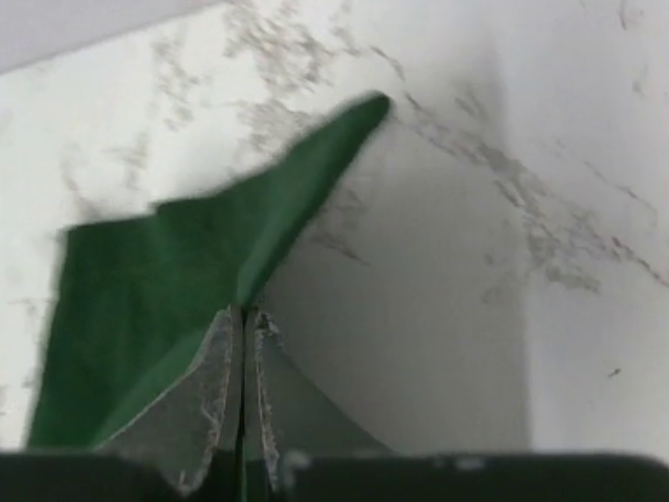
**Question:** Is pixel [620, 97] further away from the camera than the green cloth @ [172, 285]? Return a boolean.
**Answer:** false

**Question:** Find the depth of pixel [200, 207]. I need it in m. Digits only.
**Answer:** 0.266

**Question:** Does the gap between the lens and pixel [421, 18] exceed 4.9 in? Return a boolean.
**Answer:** true

